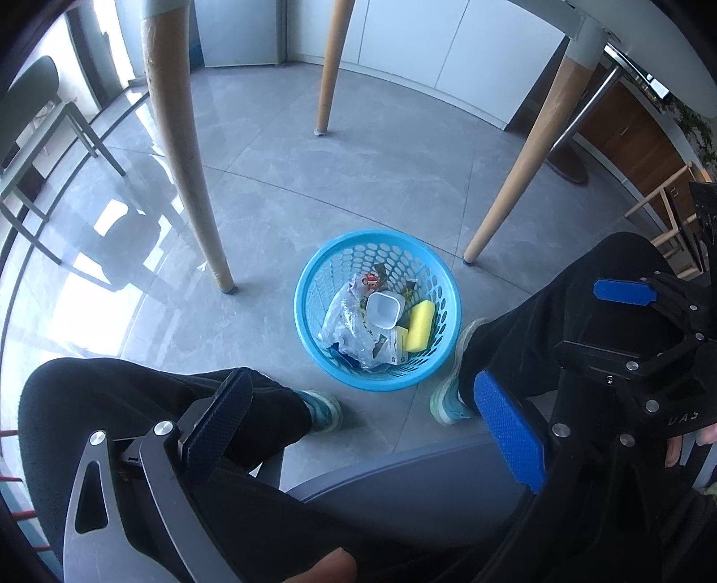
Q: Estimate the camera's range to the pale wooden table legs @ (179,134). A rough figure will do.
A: about 22 cm
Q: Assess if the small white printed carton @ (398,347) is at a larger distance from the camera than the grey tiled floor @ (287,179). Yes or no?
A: no
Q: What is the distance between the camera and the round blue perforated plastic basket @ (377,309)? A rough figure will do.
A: about 50 cm
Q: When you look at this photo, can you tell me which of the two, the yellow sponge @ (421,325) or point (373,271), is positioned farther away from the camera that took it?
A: point (373,271)
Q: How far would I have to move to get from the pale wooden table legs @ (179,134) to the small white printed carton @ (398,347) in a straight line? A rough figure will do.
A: about 48 cm
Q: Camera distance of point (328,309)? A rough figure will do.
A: about 56 cm
